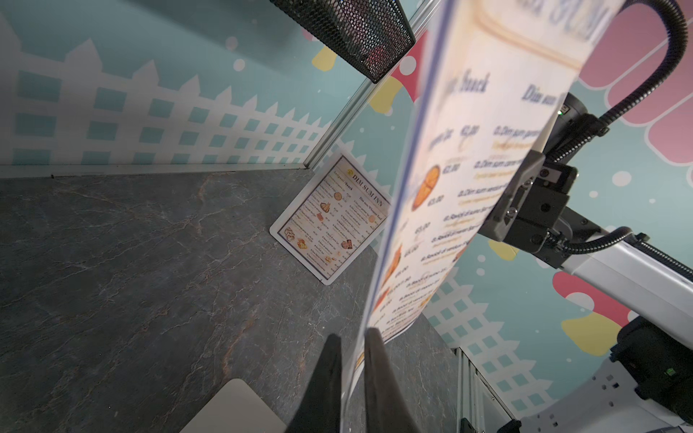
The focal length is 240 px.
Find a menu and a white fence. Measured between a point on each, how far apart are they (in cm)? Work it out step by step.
Menu: at (333, 221), depth ≈ 48.2 cm
White fence: at (80, 74), depth ≈ 28.0 cm
Gap in the image plane ≈ 32.7 cm
Depth gap = 48.2 - 28.0 = 20.2 cm
Total distance = √(gap in the image plane² + depth gap²) = √(32.7² + 20.2²) = 38.4 cm
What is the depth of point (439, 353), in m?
0.644
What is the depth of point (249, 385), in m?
0.305
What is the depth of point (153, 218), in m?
0.352
